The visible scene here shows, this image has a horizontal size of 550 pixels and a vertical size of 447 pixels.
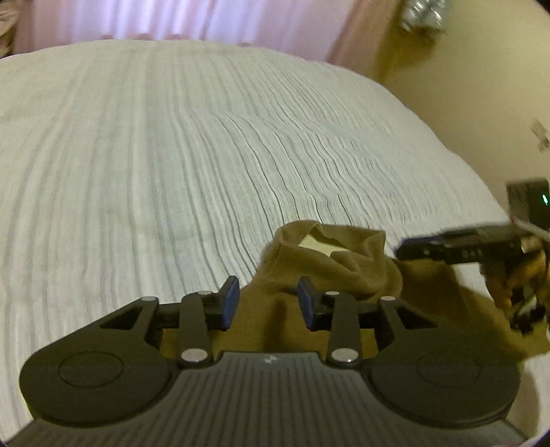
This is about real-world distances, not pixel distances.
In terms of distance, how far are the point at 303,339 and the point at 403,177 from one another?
1.219 feet

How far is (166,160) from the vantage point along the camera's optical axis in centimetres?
24.5

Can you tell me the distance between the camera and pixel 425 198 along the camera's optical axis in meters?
0.407

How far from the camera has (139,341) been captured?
0.062 m

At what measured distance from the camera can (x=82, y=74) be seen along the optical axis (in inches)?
12.32

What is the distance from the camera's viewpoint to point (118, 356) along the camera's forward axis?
0.175ft

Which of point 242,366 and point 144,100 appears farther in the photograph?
point 144,100

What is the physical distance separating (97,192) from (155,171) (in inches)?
2.45

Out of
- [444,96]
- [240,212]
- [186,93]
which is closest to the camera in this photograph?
[240,212]

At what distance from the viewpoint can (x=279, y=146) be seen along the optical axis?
33.3cm

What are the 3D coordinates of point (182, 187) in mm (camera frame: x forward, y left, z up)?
(229, 84, 33)

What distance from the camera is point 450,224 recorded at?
38.9 cm

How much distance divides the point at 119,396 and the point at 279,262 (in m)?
0.161

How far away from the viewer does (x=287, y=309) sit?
0.584 feet

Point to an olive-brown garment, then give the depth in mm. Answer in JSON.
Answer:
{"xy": [330, 275], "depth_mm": 196}

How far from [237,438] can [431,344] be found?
0.058 m

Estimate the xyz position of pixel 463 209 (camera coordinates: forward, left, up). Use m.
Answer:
(0.461, -0.431, 0.031)

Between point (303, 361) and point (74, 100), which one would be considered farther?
point (74, 100)

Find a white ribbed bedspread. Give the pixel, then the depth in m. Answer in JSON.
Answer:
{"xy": [172, 155], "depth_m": 0.253}
